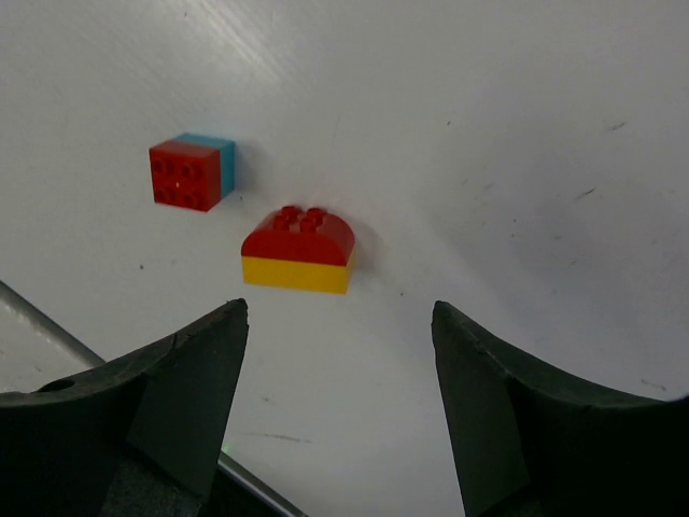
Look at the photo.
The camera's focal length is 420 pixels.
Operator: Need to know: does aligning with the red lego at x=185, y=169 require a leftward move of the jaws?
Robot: yes
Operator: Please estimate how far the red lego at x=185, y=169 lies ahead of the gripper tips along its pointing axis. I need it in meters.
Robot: about 0.095 meters
